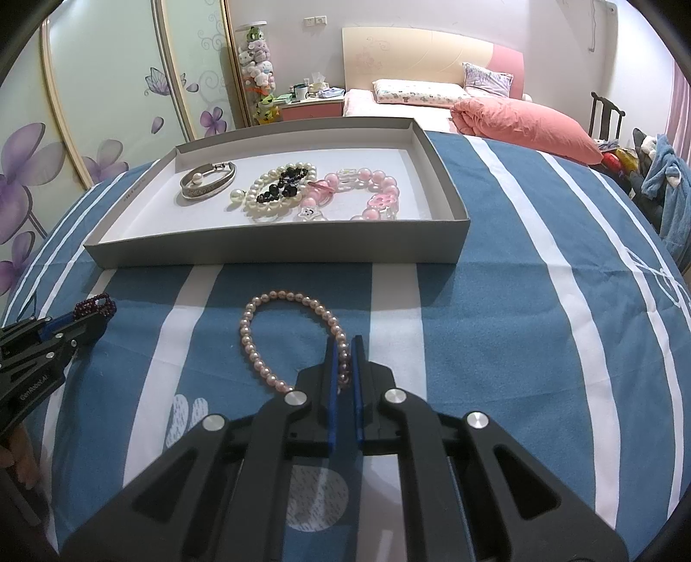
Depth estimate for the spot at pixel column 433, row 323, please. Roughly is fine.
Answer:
5 in
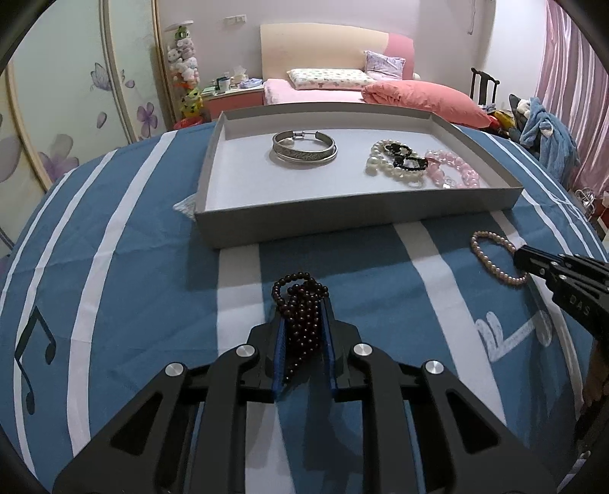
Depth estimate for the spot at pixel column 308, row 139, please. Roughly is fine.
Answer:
10 in
